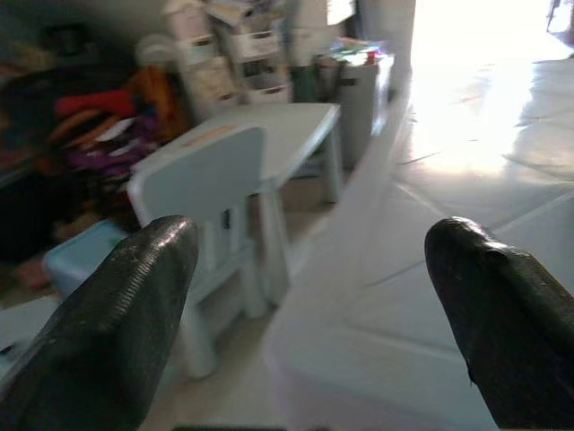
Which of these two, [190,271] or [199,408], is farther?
[199,408]

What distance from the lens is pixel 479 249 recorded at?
80mm

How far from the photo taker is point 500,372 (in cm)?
7.2

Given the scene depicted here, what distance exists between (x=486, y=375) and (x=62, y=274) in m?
1.109

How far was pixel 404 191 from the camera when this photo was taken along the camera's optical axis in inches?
12.05

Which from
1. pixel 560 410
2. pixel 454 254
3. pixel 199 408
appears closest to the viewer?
pixel 560 410

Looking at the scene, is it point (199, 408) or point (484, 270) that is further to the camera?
point (199, 408)

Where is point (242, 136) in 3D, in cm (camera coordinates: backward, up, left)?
(-85.0, 18.1, 11.0)

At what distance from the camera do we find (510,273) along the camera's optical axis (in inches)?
2.75

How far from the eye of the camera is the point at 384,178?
0.335 m

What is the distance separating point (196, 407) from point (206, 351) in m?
0.129

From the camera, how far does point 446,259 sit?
0.301ft

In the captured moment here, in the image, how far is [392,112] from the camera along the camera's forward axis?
1.740ft

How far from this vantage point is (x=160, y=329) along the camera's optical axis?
0.074 metres

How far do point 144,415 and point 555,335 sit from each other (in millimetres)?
75

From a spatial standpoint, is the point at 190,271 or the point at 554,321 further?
the point at 190,271

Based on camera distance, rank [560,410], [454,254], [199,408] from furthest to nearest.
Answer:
[199,408] > [454,254] > [560,410]

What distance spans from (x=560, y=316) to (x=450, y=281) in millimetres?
28

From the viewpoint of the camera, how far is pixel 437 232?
0.098 meters

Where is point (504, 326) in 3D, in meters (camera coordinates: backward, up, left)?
(-0.070, -0.021, -0.041)

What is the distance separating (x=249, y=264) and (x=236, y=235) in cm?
12.9

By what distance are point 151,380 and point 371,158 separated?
1.141 ft

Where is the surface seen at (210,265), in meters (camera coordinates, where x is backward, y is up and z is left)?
(-0.901, -0.124, 0.196)
